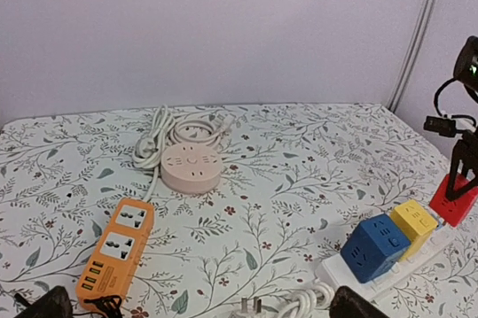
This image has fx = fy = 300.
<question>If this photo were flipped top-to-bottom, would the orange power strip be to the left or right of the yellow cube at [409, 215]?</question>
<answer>left</answer>
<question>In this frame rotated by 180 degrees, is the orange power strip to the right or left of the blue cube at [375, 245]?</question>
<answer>right</answer>
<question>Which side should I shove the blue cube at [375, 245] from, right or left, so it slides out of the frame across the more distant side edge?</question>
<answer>right</answer>
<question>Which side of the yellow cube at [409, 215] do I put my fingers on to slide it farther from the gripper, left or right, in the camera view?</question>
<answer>left</answer>
